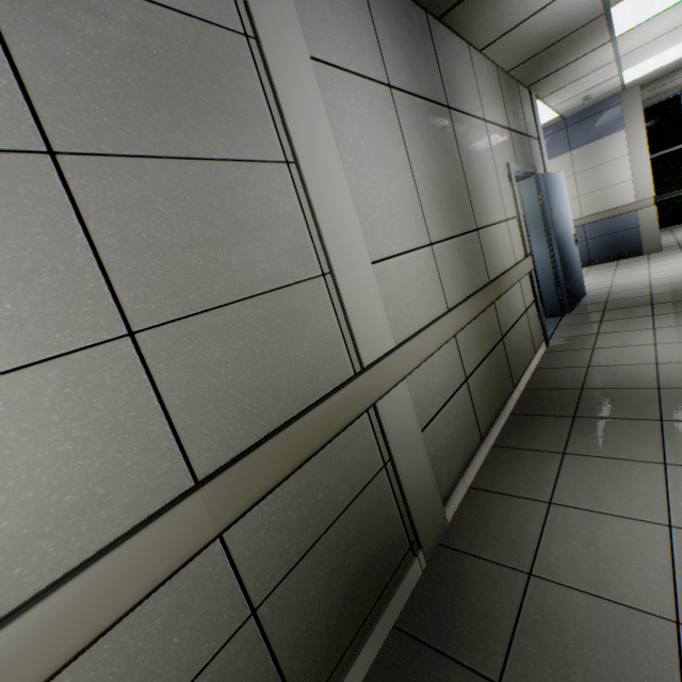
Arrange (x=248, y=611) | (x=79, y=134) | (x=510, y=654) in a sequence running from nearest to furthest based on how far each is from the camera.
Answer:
1. (x=79, y=134)
2. (x=248, y=611)
3. (x=510, y=654)

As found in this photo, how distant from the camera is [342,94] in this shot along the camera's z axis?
1.77m

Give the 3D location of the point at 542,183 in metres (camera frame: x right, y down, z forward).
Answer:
(2.80, -2.18, 4.73)

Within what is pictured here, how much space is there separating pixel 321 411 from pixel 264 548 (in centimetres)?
51

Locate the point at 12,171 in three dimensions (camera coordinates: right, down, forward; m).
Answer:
(-0.78, -0.40, 0.81)

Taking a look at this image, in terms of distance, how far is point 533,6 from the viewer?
3.01 meters

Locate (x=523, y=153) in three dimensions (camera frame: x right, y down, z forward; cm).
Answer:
(239, -244, 445)

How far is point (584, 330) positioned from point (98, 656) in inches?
202

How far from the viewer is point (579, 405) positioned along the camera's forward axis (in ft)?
9.17

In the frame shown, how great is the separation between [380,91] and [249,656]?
9.01ft

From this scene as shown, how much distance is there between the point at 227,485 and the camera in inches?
41.7

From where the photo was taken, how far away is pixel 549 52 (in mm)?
4008

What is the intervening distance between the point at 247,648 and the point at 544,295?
5.49m

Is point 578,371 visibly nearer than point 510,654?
No

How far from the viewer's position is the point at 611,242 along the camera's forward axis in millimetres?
7656

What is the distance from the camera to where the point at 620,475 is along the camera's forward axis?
199 centimetres

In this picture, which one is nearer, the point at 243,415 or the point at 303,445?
the point at 243,415

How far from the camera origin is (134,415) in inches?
36.8

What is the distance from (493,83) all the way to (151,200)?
4.34 m

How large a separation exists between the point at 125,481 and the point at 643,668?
71.3 inches

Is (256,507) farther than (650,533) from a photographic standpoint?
No

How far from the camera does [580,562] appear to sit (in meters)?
1.59

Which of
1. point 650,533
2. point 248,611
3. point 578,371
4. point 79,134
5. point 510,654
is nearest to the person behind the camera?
point 79,134
